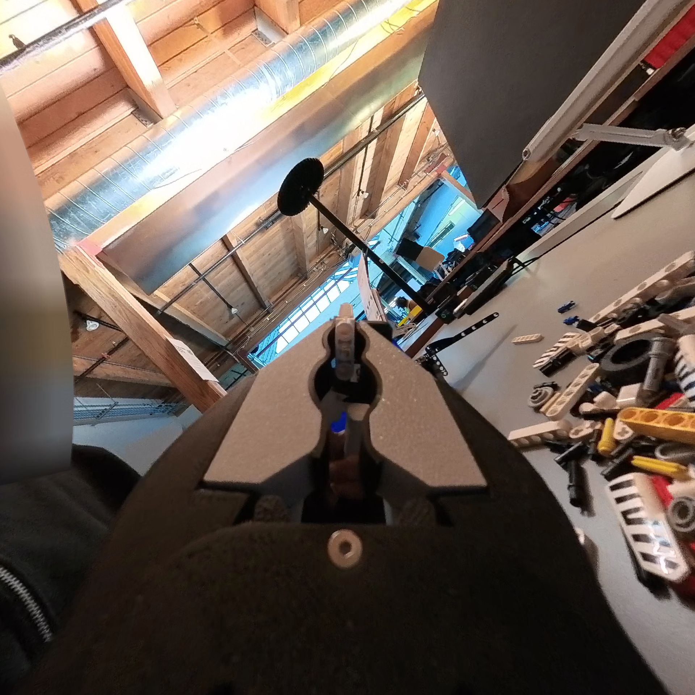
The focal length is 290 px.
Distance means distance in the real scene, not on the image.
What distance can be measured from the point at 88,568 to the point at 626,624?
0.312 m

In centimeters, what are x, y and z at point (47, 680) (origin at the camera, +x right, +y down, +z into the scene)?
(-4.1, 4.6, 4.0)

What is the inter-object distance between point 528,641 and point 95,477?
365 mm

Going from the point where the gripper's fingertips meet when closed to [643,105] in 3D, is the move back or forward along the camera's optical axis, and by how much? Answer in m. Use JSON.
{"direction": "forward", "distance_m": 1.110}

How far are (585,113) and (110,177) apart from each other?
2.430 metres

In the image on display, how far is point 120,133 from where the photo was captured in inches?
89.17

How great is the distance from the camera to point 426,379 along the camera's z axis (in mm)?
94

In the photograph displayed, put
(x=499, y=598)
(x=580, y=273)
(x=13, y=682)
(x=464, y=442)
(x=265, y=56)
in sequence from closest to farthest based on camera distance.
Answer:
(x=499, y=598), (x=464, y=442), (x=13, y=682), (x=580, y=273), (x=265, y=56)

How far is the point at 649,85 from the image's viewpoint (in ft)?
3.686

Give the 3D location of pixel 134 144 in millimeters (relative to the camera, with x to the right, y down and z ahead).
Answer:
(-1353, -1288, 1852)

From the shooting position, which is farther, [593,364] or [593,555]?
[593,364]

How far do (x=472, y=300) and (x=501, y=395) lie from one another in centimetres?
45.4

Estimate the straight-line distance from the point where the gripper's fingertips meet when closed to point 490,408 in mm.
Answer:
172

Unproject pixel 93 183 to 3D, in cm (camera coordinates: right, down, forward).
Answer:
(-156.1, -101.1, 179.5)

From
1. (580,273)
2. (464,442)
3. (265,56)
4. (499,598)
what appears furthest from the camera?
(265,56)

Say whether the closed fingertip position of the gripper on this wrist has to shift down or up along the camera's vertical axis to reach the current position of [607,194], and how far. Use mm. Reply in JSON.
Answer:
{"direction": "up", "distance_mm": 261}

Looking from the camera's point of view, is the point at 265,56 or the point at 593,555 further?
the point at 265,56

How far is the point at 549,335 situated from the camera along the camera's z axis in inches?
10.73

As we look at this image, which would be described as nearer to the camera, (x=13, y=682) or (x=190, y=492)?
(x=190, y=492)

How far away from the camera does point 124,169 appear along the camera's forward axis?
1836 millimetres

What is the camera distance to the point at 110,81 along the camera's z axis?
2.068 metres

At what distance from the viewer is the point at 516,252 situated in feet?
7.915

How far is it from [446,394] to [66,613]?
11.16 inches

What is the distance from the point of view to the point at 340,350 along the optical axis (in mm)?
126

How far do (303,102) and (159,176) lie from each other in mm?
1596

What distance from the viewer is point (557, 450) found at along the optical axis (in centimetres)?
15.4

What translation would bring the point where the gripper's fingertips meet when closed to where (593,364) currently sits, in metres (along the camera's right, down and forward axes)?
(0.145, 0.025, 0.020)
